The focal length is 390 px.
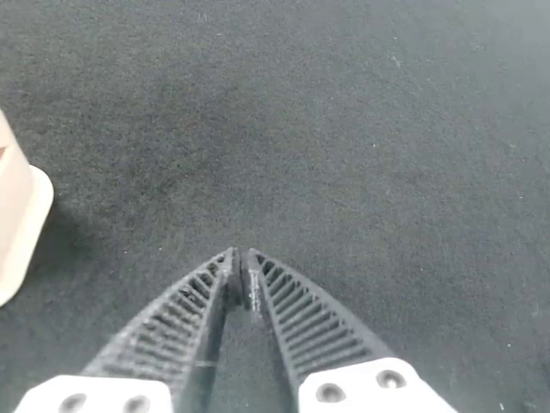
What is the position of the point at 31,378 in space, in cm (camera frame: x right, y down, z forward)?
(-8.6, 6.4, 14.0)

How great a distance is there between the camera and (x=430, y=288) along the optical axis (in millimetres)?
192

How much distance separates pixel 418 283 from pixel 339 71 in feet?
0.445

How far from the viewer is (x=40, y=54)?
20.1cm

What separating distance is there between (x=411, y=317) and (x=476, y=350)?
0.034 m

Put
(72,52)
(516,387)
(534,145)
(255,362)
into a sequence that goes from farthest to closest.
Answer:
(534,145), (72,52), (516,387), (255,362)

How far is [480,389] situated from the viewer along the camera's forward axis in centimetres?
17.5

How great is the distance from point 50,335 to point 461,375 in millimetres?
173

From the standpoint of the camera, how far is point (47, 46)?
0.671 ft

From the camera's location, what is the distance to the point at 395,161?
0.731ft

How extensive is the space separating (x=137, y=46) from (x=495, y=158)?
222 millimetres

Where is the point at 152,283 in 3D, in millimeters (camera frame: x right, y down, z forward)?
(-49, 35, 164)

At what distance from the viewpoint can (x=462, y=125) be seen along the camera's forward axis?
0.815ft

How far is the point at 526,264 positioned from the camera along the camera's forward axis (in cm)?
21.1

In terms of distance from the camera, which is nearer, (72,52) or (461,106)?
(72,52)

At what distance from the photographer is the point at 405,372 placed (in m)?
0.081

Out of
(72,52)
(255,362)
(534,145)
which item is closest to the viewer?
(255,362)

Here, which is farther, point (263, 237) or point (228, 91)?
point (228, 91)

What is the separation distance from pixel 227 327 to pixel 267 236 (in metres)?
0.047

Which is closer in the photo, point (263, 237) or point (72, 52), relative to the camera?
point (263, 237)

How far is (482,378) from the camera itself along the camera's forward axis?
177mm

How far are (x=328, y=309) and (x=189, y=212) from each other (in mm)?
97

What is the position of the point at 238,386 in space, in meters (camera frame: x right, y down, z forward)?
(-0.012, 0.073, 0.153)
